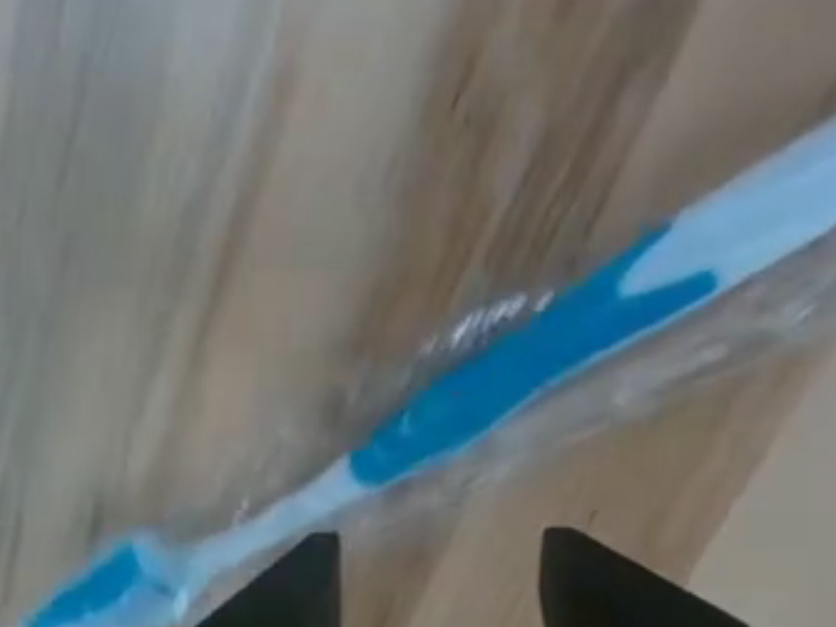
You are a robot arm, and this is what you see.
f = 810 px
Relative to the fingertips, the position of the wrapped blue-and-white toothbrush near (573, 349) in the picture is higher.
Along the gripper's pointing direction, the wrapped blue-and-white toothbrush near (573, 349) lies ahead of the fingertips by 1.8 cm.
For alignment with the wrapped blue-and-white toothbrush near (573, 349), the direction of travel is right.
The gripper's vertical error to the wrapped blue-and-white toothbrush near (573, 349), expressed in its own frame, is 2.3 cm up.
